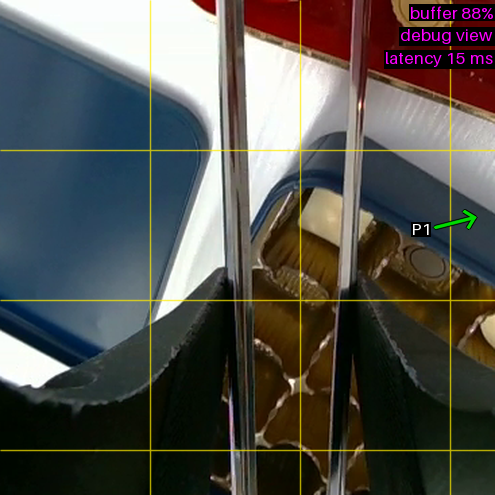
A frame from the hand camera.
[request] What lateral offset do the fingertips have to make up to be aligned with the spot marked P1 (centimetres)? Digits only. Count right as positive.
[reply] 7.1
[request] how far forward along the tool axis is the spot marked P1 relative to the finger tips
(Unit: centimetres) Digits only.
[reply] 5.0
